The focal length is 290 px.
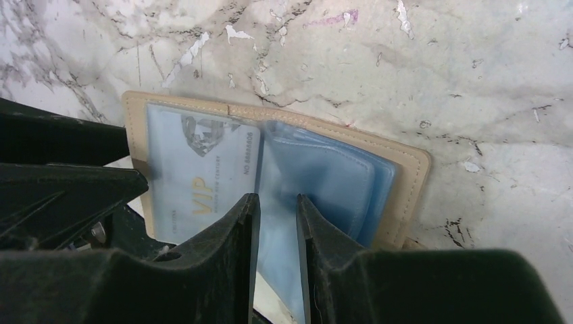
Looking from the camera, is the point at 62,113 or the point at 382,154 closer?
the point at 382,154

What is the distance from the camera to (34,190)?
5.22 inches

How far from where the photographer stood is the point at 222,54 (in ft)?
0.55

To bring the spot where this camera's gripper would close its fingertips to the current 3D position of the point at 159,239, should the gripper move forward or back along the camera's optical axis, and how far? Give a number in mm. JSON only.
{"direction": "forward", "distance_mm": 45}

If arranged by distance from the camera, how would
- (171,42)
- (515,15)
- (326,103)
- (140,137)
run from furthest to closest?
(171,42) > (140,137) > (326,103) > (515,15)

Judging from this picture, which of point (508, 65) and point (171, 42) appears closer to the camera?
point (508, 65)

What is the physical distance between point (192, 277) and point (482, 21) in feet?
0.38

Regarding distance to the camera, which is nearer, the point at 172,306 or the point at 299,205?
the point at 172,306

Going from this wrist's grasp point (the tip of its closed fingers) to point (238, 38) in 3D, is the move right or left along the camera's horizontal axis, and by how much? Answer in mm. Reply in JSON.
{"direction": "left", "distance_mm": 22}

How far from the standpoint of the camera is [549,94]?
0.09m

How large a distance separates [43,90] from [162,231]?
0.910 ft

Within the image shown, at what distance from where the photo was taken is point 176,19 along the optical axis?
0.18 meters

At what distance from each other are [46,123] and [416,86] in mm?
186

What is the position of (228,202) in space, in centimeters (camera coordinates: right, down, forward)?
(-3.5, 2.3, 17.1)

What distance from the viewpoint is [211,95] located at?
0.18 meters

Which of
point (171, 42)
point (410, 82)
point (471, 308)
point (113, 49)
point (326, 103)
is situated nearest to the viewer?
point (471, 308)

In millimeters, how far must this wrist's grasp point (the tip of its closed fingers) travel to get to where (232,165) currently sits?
33

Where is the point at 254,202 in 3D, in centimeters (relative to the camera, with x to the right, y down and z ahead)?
(-1.5, 1.7, 13.1)

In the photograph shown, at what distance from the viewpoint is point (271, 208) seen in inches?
6.49

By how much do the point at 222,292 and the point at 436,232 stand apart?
95mm

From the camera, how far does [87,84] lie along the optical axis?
269mm

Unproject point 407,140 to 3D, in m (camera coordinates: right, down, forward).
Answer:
(0.049, -0.010, 0.122)

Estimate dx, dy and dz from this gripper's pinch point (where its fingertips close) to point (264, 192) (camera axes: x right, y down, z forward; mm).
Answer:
(-8, -3, 16)

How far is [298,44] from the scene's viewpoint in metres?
0.14

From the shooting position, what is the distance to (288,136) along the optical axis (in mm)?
149

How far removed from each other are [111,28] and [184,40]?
90 millimetres

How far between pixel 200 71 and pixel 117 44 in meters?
0.10
